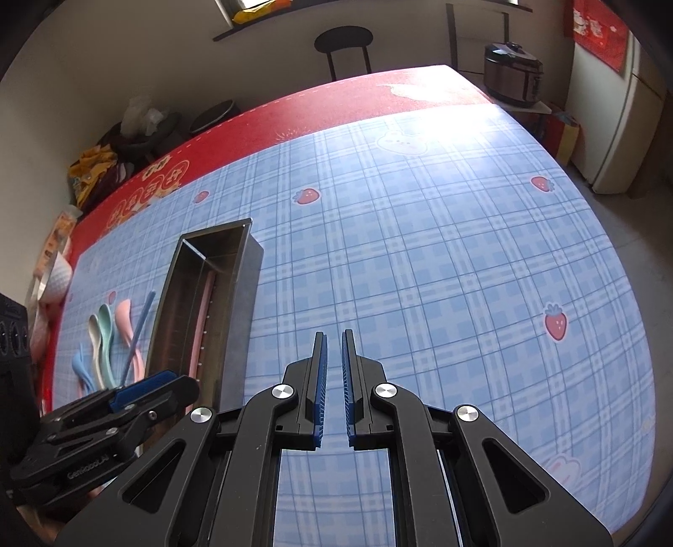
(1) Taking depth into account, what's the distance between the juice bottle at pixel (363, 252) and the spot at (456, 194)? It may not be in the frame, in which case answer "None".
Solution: None
